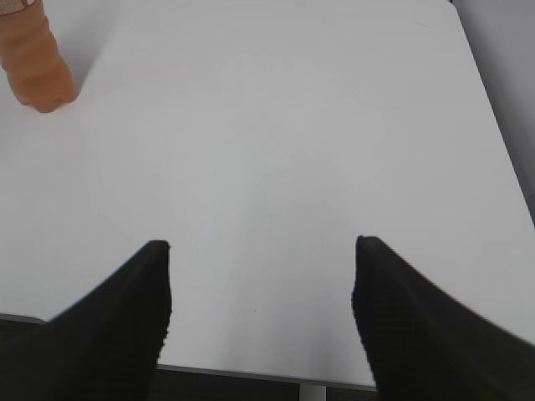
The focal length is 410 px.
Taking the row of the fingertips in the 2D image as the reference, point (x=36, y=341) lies below it.
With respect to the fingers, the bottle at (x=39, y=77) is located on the left.
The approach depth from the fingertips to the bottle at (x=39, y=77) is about 328mm.
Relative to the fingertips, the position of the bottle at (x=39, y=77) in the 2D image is higher.
